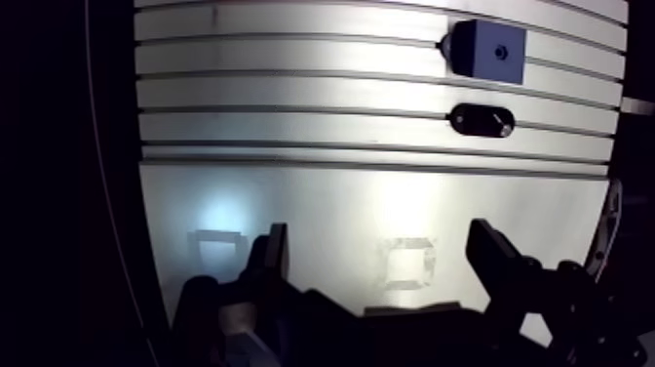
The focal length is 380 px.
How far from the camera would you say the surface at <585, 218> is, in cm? Depth: 54.5 centimeters.
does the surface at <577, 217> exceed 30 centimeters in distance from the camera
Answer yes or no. Yes
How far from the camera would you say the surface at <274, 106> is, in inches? Maybe 19.9 inches.
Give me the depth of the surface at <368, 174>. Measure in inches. It's about 20.5 inches away.
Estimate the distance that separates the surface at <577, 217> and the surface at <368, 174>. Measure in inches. About 15.7 inches, straight-line.
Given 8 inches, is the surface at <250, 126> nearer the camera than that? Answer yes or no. No
